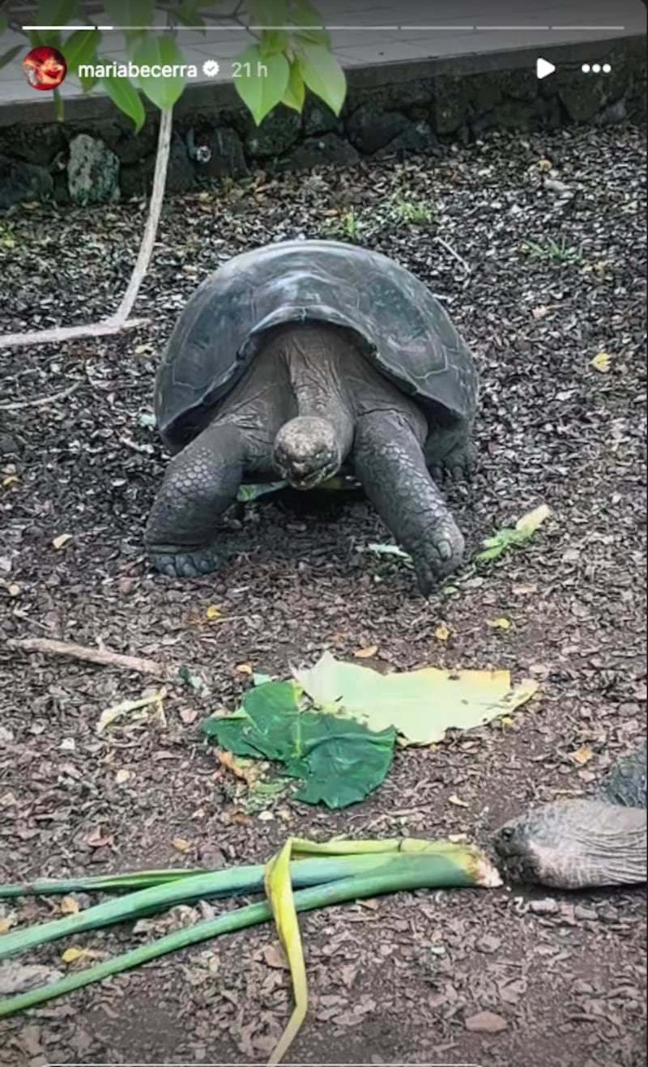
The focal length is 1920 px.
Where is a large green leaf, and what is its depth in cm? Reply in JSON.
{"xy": [308, 744], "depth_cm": 346.2}
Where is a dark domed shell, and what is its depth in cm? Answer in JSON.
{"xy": [300, 299], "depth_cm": 463.9}
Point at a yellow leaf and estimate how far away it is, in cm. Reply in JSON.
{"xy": [415, 697], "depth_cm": 346.1}
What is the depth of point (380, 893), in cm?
323.6
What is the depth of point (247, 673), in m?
3.658
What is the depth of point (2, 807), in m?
3.673
